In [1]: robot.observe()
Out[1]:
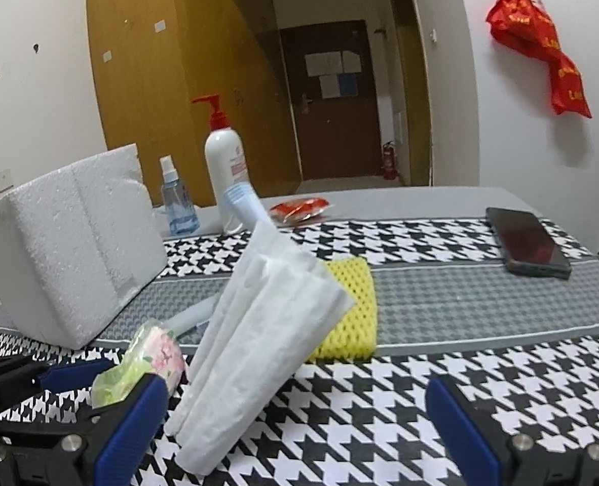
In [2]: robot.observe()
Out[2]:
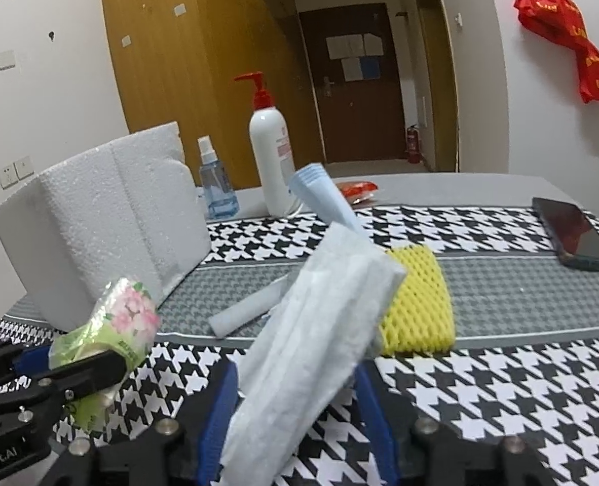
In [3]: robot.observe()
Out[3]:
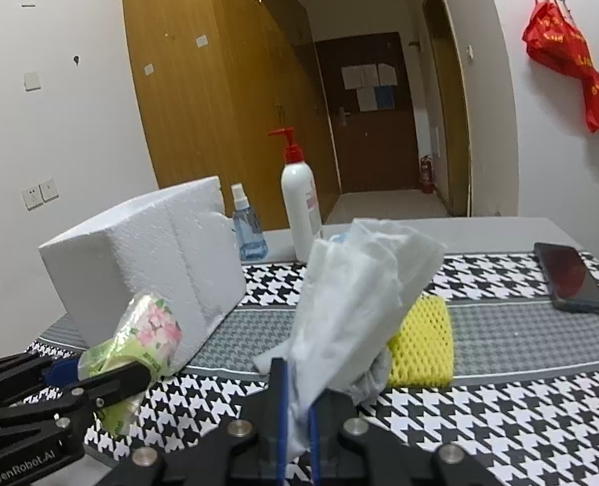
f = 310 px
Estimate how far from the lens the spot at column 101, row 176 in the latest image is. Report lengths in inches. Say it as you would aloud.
fifty inches
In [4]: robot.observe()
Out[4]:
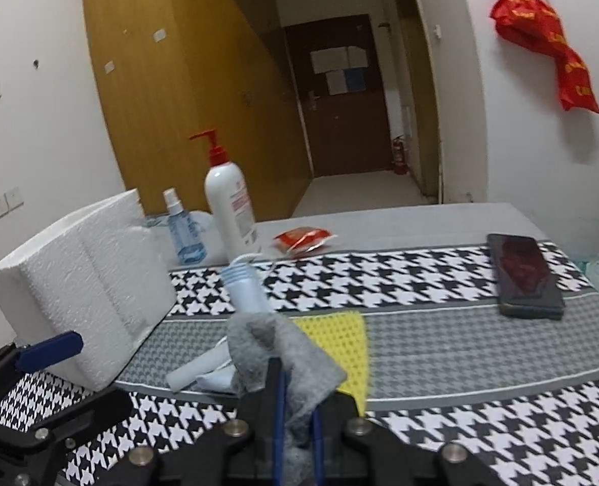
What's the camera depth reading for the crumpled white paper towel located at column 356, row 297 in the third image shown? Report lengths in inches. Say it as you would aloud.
four inches
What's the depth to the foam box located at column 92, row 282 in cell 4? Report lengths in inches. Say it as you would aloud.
ten inches
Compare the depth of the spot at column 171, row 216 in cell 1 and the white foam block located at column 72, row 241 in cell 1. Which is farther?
the spot at column 171, row 216 in cell 1
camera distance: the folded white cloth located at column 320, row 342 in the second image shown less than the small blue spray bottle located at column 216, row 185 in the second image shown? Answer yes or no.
yes
